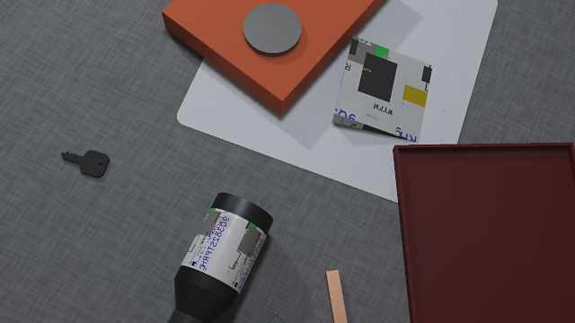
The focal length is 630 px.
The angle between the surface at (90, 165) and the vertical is 90°.
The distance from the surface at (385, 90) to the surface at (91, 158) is 28.0 cm.
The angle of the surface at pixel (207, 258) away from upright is 77°.
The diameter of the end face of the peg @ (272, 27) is 5.4 cm.
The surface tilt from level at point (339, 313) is 0°.
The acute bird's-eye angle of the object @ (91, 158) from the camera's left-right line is 17°.
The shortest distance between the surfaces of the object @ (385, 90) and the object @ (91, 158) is 20.8 cm.
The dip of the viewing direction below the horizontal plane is 69°.
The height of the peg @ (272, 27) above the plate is 0.7 cm.
